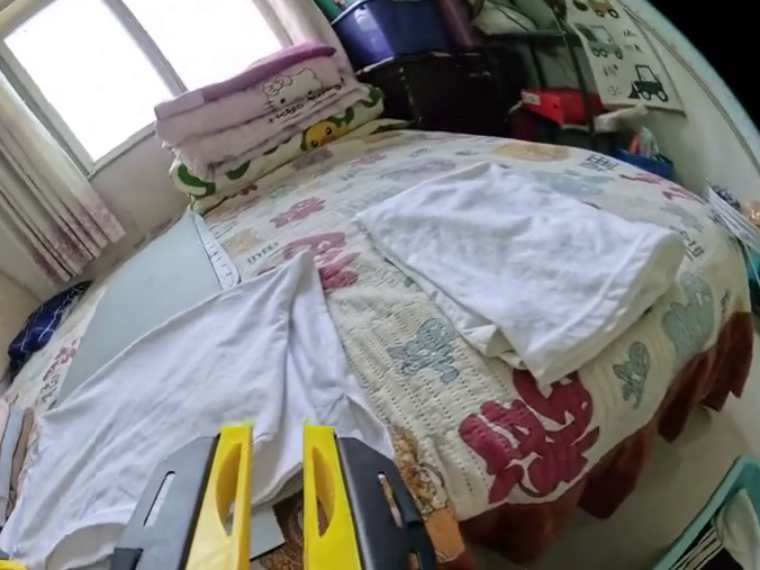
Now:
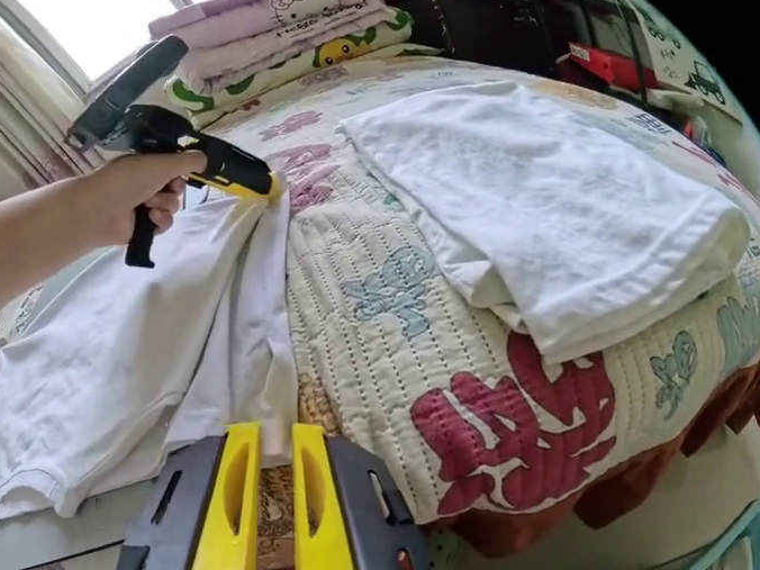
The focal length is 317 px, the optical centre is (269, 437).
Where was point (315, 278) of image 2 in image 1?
[367, 346]
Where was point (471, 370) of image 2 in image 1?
[493, 399]
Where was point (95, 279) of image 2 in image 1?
[147, 349]
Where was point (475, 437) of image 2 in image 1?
[504, 442]
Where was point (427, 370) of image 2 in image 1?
[464, 403]
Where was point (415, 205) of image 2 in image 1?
[432, 287]
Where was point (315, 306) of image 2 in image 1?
[372, 367]
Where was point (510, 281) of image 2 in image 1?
[510, 336]
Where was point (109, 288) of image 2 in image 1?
[168, 357]
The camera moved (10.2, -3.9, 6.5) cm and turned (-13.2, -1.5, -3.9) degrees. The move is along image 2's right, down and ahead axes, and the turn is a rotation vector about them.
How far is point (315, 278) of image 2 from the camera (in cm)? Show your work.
Match in image 1: (367, 346)
Lens distortion: too large to triangulate
Estimated depth ≈ 28.2 cm
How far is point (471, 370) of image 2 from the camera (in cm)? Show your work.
Match in image 1: (493, 399)
Lens distortion: too large to triangulate
Estimated depth ≈ 19.6 cm
